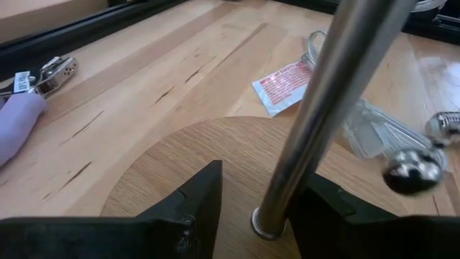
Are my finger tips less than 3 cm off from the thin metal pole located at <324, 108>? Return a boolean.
false
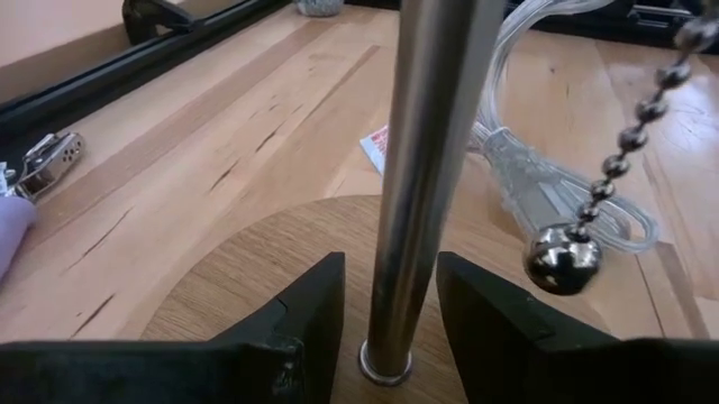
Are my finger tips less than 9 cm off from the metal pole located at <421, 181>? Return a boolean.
true
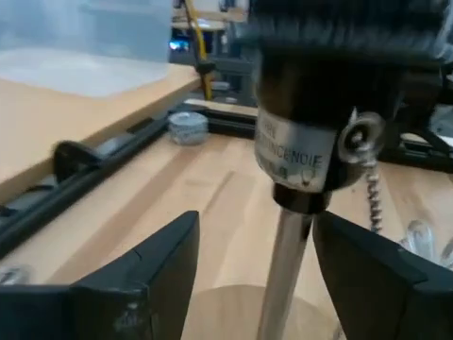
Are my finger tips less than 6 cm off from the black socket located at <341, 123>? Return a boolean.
true
